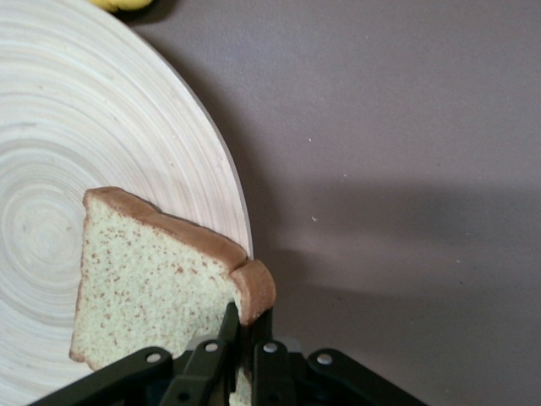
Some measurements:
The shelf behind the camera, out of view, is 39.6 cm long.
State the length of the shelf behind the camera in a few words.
39.6 cm long
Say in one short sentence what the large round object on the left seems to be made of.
It seems to be made of wood or bamboo.
the depth at the spot at 128,217? Answer in inches. Number only.
6.5
Which one is more in the foreground, the spot at 364,387 or the bread at pixel 152,288?
spot at 364,387
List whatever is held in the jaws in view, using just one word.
Bread
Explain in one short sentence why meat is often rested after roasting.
Resting helps the meat keep more of its juices when it is cut.
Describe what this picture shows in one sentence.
A black gripper holds the edge of a slice of bread over a pale round plate on a grey surface, with a bit of something yellow at the top edge.
